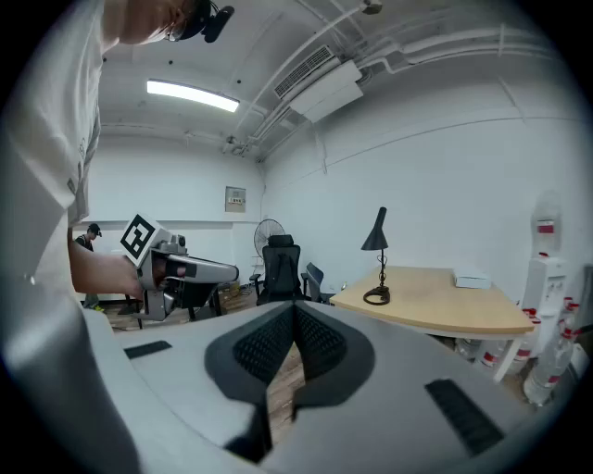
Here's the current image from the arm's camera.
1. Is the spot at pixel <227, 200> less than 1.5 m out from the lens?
No.
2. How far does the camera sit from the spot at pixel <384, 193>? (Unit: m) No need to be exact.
1.4 m.
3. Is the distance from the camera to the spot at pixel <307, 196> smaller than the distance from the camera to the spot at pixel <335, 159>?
No.
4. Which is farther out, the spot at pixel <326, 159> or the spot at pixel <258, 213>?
The spot at pixel <258, 213>.
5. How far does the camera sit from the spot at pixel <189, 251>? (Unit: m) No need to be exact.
2.2 m.
